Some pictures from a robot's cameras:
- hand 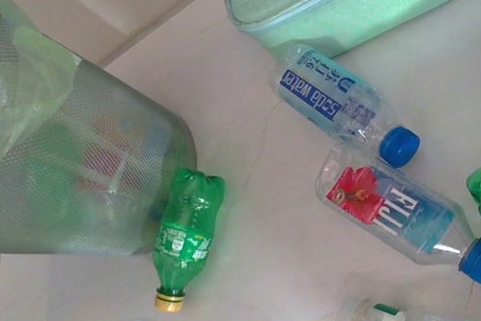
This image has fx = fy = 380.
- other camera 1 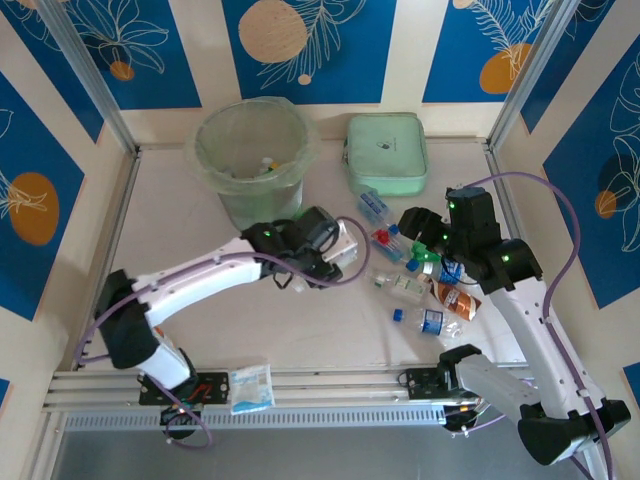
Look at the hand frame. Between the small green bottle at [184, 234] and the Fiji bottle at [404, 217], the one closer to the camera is the Fiji bottle.
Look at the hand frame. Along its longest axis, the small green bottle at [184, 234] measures 146 millimeters.
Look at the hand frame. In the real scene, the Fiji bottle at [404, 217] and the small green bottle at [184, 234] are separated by 232 millimeters, point to point.
